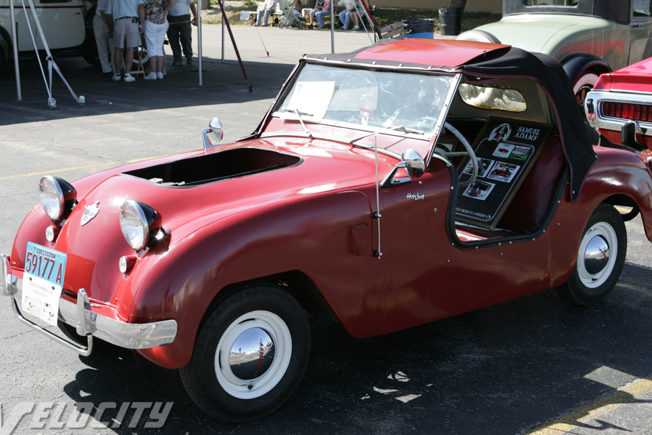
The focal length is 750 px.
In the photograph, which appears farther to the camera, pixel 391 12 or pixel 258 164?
pixel 391 12

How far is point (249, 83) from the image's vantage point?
14944 millimetres

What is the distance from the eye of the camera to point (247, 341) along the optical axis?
11.3 ft

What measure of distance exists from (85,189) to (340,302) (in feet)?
4.95

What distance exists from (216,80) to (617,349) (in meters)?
12.7

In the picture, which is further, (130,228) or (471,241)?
(471,241)

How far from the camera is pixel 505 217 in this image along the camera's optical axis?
194 inches

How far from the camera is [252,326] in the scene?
3.45 metres

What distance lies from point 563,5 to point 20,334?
9.47 meters

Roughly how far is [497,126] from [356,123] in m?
1.27

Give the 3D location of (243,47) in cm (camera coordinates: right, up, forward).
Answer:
(-248, 509, 2251)

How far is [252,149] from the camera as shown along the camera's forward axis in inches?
179

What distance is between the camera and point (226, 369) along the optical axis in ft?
11.2

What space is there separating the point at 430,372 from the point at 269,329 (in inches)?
41.0

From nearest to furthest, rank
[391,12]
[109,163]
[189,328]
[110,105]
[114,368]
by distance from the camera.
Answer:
[189,328] < [114,368] < [109,163] < [110,105] < [391,12]

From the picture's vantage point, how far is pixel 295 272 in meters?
3.61

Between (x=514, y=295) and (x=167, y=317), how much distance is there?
2.17 metres

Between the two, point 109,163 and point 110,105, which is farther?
point 110,105

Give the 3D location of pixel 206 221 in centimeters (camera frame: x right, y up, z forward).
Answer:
(-53, -2, 336)

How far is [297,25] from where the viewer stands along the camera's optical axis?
30.5 m

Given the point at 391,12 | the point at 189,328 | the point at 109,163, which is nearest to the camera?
the point at 189,328

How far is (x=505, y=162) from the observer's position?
4988 millimetres

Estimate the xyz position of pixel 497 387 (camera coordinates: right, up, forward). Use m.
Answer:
(0.89, -0.89, 3.89)
